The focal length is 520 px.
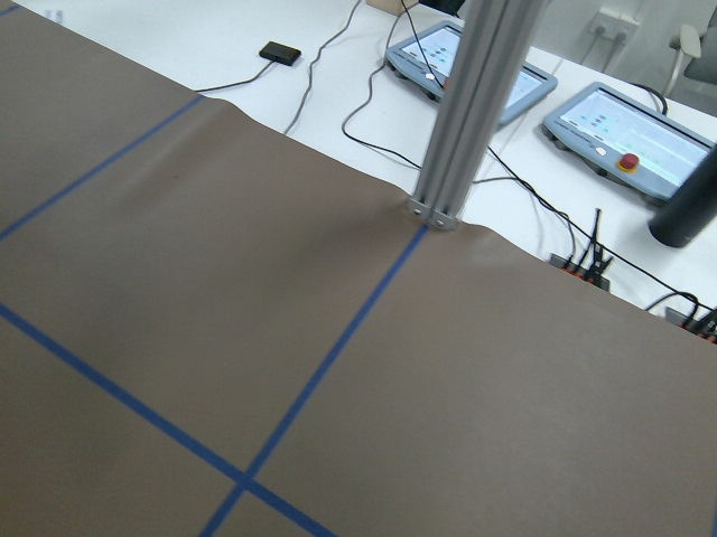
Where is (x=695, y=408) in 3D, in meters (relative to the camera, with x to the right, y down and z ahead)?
(0.350, 0.148, 0.535)

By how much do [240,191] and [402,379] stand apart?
305 mm

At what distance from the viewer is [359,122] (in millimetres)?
898

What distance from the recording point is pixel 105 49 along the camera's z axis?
2.532 ft

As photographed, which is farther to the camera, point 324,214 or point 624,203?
point 624,203

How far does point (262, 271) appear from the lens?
576mm

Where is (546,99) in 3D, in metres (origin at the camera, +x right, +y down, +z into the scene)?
(0.347, -0.312, 0.958)

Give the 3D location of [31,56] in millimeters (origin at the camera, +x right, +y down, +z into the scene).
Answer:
(-473, -305, 744)

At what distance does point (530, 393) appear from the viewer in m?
0.53

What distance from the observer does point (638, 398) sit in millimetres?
535

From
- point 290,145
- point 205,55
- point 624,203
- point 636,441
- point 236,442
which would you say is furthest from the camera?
point 205,55

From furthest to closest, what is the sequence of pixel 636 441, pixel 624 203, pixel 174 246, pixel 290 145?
pixel 624 203, pixel 290 145, pixel 174 246, pixel 636 441

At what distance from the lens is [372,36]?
1.05m

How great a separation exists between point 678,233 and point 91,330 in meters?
0.81

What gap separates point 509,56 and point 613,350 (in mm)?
332

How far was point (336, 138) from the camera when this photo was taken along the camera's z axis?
0.87 metres

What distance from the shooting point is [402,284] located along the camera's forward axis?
585 mm

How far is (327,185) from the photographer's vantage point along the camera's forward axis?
660mm

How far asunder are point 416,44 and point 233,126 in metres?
0.48

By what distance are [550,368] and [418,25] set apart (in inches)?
31.42

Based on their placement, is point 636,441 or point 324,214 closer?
point 636,441

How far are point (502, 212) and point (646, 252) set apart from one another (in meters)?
0.23
